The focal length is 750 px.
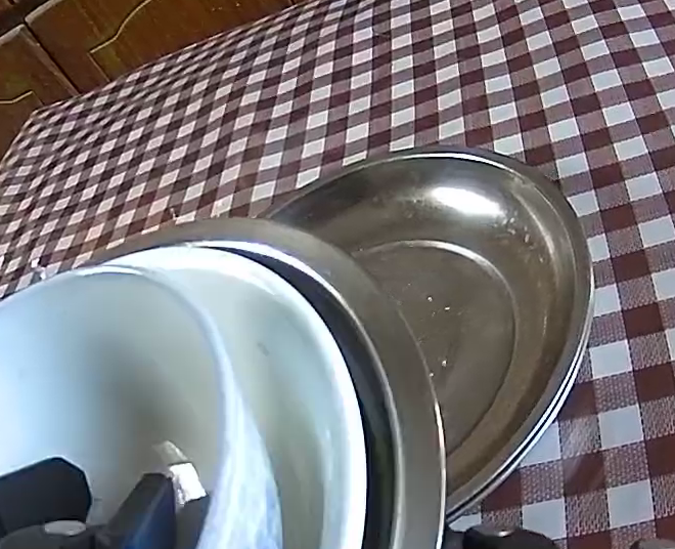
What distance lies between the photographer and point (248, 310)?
14.1 centimetres

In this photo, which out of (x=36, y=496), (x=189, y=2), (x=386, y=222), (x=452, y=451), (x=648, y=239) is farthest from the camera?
(x=189, y=2)

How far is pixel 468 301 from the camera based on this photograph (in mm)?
328

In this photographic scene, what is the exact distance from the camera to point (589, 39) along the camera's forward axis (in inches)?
16.70

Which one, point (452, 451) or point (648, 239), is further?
point (648, 239)

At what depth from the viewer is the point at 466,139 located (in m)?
0.417

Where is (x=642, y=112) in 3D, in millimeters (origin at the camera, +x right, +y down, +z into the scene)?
(159, -84, 366)

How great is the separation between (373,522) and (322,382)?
0.025m

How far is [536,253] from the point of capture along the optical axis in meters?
0.308

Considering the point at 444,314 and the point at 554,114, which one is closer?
the point at 444,314

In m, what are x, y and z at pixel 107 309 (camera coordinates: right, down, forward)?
(-0.048, 0.007, 0.154)

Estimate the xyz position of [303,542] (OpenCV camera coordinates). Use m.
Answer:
(-0.005, 0.041, 0.113)

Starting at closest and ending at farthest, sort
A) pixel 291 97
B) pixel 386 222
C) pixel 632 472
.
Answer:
pixel 632 472, pixel 386 222, pixel 291 97

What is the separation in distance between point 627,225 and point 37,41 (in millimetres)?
822

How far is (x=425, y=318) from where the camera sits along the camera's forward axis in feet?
1.100

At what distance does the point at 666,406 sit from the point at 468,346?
3.46 inches

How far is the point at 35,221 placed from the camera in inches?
24.67

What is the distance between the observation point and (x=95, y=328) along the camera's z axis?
0.158m

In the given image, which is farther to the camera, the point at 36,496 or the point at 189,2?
the point at 189,2

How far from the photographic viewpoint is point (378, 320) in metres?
0.138

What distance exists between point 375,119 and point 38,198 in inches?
13.68

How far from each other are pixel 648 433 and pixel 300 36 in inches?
18.19

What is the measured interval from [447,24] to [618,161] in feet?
0.691
